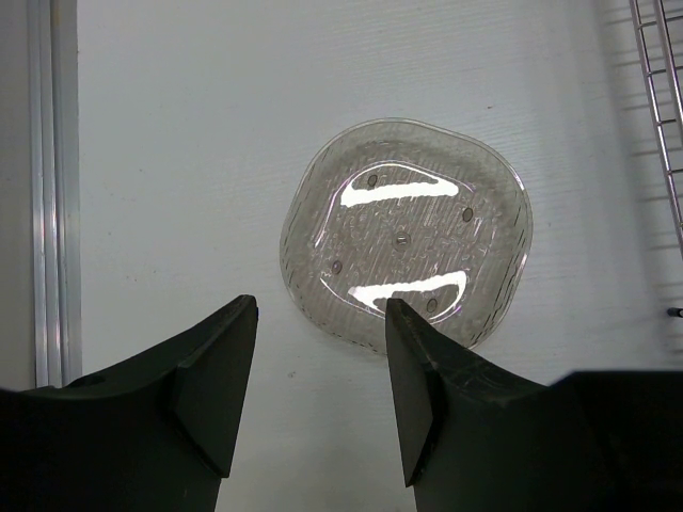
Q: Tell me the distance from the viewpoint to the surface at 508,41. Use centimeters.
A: 27.9 cm
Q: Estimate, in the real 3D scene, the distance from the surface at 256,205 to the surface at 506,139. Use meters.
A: 0.172 m
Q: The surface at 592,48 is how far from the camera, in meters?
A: 0.269 m
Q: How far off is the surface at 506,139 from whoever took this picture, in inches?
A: 10.7 in
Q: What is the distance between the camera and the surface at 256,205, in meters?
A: 0.293 m
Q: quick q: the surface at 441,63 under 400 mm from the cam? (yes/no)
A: Yes
